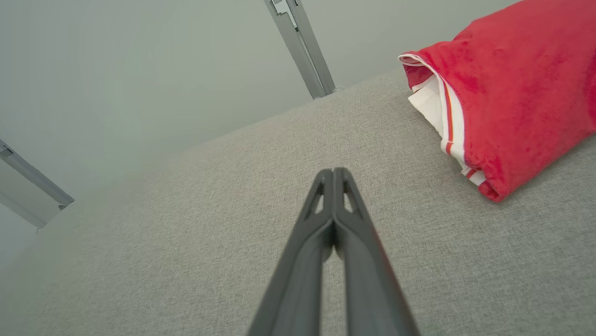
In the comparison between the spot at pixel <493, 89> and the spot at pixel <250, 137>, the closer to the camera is the spot at pixel <493, 89>.
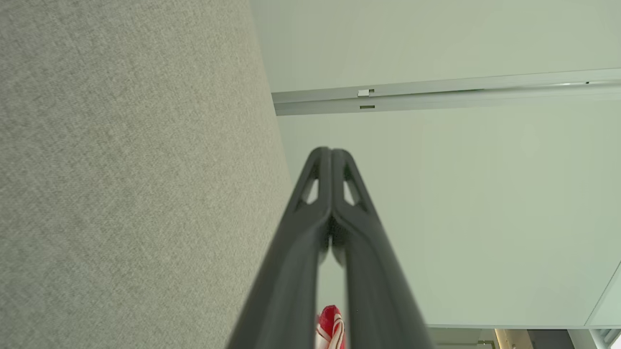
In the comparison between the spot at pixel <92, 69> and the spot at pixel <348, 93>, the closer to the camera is the spot at pixel <92, 69>.
